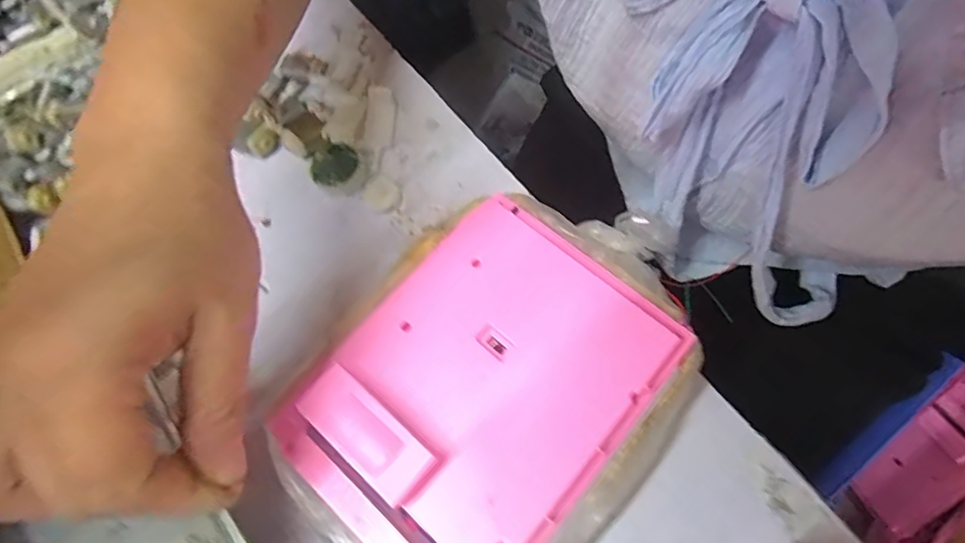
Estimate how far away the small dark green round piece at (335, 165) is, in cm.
36.0
